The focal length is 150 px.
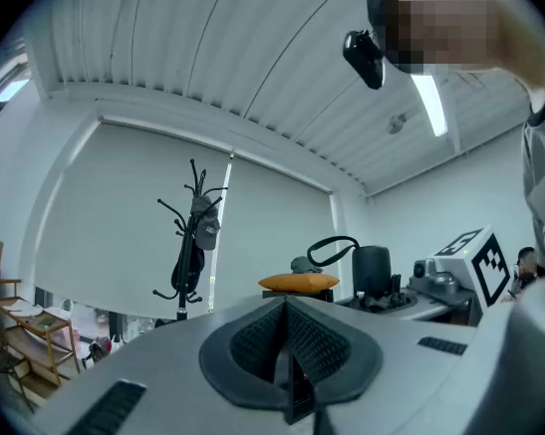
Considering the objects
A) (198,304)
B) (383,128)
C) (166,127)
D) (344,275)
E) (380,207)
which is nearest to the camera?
(198,304)

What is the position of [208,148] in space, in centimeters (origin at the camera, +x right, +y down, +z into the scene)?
(-75.1, -80.9, 164.5)

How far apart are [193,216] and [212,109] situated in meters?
1.479

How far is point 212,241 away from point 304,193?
66.80 inches

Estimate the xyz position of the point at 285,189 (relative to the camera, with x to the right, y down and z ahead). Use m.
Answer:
(0.173, -0.381, 2.022)

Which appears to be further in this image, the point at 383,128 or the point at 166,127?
the point at 383,128

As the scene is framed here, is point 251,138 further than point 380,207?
No

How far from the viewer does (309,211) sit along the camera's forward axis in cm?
211.7

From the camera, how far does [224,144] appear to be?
168.4cm

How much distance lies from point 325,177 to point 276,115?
3.859 feet

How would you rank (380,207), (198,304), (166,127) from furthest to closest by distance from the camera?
(380,207), (166,127), (198,304)

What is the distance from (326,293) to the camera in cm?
100.5

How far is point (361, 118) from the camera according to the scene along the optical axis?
1497 mm

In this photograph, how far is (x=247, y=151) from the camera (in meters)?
1.792

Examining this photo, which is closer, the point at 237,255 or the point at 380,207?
the point at 237,255

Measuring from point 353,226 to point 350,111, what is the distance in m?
1.665

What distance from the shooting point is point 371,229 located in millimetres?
2549

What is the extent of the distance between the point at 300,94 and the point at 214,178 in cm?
129.3

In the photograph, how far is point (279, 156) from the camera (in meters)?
1.923

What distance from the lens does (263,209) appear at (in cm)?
174.8

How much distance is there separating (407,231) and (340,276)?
4.831 feet

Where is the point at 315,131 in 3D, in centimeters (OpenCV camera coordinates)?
(54.5, -114.0, 180.2)

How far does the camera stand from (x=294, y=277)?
3.136 feet
